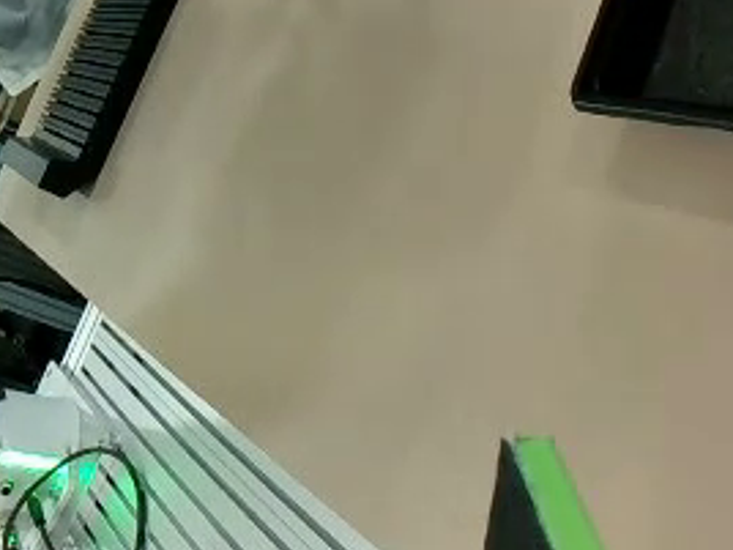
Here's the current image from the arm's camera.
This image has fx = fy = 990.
Less than 20 inches between the lens and the surface at column 258, row 88?

No.

Could you check if the surface at column 313, row 86 is closer to the camera than 10 inches?

No.

Guess how far the surface at column 644, row 425 is from the lens. [inches]

13.8 inches.

what is distance of the surface at column 195, row 504 to the camera
[inches]

33.0 inches.

Now determine: the surface at column 97, row 20 or the surface at column 619, row 231, which is farther from the camera?

The surface at column 97, row 20.

How far away from the viewer does the surface at column 641, row 113 sit (inches)?

14.3 inches.

